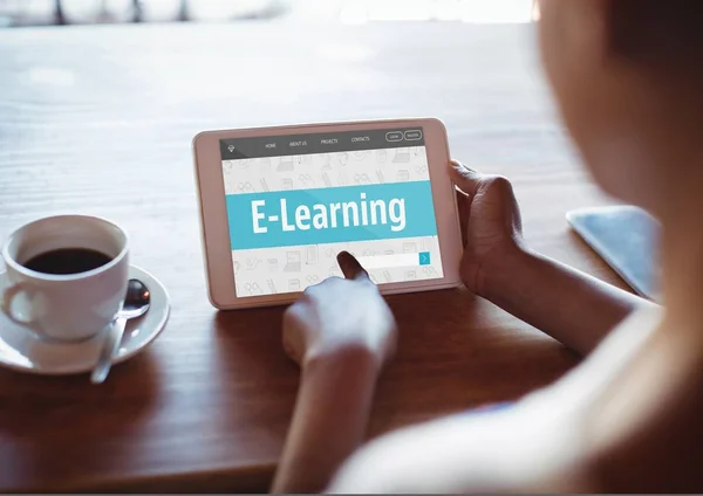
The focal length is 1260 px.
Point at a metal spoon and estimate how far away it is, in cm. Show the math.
Position in the image: (118, 325)
Opposite edges: (93, 383), (143, 283)
Size in pixels = √((143 − 93)² + (383 − 283)²) = 112 px
True size ≈ 8.4 cm
Distance from the camera = focal length × true size ÷ size in pixels = 1260 × 8.4 ÷ 112 = 94.5 cm
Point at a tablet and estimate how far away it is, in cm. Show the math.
Position in the image: (325, 207)
Opposite edges: (200, 217), (454, 200)
Size in pixels = √((454 − 200)² + (217 − 200)²) = 255 px
True size ≈ 20.2 cm
Distance from the camera = focal length × true size ÷ size in pixels = 1260 × 20.2 ÷ 255 = 99.8 cm
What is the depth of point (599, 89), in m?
0.789
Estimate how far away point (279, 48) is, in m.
1.358
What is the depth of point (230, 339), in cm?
95.8
